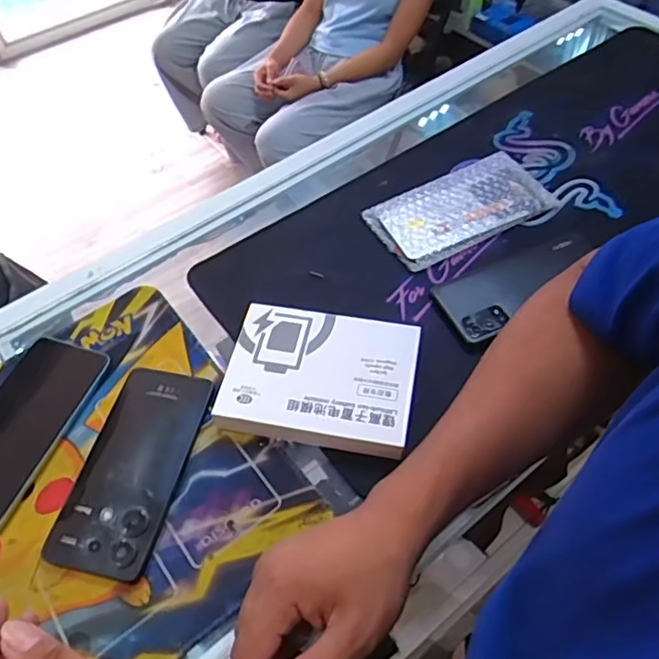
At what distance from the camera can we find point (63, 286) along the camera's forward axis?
0.570 m

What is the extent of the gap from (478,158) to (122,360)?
42.0 centimetres

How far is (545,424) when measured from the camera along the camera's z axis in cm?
40.8

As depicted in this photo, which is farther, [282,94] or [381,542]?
[282,94]

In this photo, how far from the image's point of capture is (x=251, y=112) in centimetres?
176.1

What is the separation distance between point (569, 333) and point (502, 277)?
0.437 ft

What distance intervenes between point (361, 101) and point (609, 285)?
4.633 feet

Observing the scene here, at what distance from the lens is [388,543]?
1.170ft

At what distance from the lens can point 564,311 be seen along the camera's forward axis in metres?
0.417

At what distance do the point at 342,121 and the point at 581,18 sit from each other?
88.9cm

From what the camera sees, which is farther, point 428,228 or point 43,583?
point 428,228

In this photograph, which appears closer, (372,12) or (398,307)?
(398,307)

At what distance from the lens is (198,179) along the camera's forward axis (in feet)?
7.537

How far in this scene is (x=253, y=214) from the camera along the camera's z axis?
64.7 centimetres

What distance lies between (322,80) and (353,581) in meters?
1.561

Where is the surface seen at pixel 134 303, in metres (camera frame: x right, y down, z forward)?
(-0.180, -0.024, 0.545)

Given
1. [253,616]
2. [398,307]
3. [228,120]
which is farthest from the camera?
[228,120]

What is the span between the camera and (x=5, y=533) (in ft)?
1.400

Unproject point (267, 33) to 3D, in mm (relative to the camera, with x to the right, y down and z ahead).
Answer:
(-202, -970, 1933)

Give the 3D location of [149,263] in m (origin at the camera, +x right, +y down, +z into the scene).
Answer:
(-0.181, -0.066, 0.595)

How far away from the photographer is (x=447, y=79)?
0.717 m

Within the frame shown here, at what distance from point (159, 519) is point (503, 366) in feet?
0.890

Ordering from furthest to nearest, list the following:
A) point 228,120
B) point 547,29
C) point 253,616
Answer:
point 228,120 → point 547,29 → point 253,616
